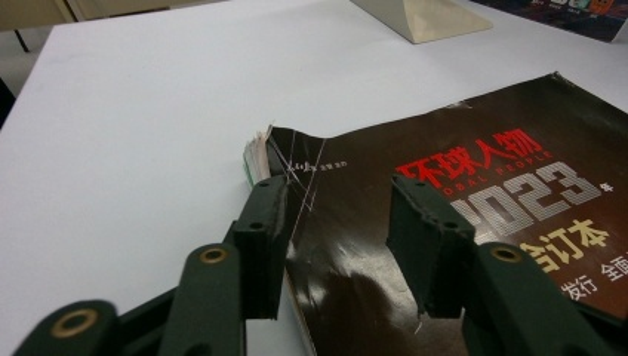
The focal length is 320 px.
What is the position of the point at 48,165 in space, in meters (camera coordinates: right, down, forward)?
(-0.145, -0.007, 0.174)

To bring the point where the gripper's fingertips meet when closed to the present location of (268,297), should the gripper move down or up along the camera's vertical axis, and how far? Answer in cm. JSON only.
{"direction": "down", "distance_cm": 2.0}

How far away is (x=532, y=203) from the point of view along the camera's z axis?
14.0cm

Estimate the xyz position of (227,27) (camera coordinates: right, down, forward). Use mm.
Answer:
(-79, -138, 293)

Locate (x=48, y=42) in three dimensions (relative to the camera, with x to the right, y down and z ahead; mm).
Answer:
(-236, -121, 284)

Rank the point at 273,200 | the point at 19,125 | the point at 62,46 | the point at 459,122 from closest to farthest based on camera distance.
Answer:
the point at 273,200 < the point at 459,122 < the point at 19,125 < the point at 62,46

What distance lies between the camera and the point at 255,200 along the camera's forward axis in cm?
8.5

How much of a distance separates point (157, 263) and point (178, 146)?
0.074 metres

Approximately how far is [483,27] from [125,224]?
30.5 cm

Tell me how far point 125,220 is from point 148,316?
10.1cm

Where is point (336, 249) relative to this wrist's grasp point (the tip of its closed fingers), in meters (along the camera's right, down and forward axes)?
(-0.001, 0.020, 0.009)

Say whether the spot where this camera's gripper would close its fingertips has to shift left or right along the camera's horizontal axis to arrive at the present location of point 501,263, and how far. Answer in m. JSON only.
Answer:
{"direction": "right", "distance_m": 0.027}

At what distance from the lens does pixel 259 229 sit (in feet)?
0.238

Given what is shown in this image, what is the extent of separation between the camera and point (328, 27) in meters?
0.286

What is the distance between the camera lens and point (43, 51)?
27.2cm

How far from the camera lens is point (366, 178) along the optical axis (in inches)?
5.94

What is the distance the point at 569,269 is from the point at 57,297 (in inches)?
7.68

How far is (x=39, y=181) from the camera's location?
0.543 ft

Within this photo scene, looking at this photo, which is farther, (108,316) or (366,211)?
(366,211)

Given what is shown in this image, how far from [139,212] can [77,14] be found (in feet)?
4.795

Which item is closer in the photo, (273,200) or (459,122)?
(273,200)

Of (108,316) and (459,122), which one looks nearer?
(108,316)

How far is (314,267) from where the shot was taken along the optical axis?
4.53 inches

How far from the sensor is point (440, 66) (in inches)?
9.19

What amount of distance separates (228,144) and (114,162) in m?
0.062

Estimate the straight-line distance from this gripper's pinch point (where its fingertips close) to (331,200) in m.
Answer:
0.026

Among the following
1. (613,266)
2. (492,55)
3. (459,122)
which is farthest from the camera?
(492,55)
